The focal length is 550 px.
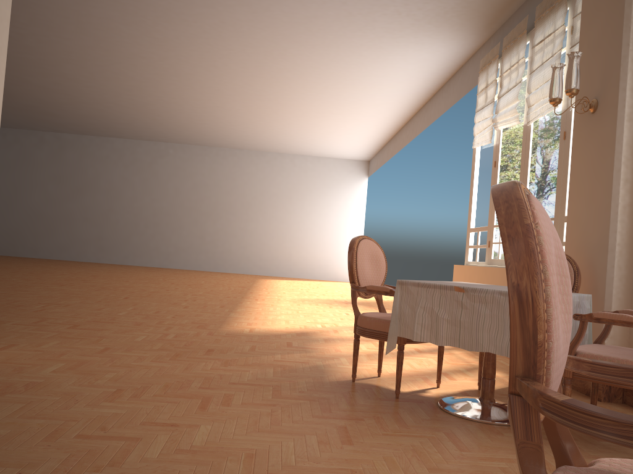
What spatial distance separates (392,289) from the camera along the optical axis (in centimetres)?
316

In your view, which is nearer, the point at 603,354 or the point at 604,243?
the point at 603,354

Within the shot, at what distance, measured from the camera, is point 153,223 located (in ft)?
57.2

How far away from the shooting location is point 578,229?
3848 mm

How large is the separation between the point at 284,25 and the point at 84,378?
244 inches

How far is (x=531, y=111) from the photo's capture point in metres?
5.80

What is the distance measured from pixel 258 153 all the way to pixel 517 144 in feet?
40.5

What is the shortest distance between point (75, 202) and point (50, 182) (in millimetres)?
991

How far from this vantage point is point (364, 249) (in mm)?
3539

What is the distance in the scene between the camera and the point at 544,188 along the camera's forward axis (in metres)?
5.48

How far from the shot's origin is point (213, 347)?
4254mm

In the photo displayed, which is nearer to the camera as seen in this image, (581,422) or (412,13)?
(581,422)

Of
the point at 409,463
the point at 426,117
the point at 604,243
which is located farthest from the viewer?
the point at 426,117

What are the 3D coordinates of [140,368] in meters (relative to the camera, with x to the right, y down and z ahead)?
(-1.08, 0.76, 3.35)

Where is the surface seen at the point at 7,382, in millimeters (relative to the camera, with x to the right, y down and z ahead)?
(-1572, 710, 2791)

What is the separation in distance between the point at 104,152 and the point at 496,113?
1396 cm

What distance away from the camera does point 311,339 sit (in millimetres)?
5056

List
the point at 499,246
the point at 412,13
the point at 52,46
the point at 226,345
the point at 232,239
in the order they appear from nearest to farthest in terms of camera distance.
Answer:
the point at 226,345, the point at 499,246, the point at 412,13, the point at 52,46, the point at 232,239

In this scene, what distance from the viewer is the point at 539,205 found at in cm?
93

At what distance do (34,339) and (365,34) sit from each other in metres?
6.02

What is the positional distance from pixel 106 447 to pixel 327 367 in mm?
1988

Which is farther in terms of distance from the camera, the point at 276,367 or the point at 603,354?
the point at 276,367

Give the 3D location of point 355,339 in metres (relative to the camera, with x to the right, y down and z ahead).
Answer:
(0.25, 0.60, 3.43)
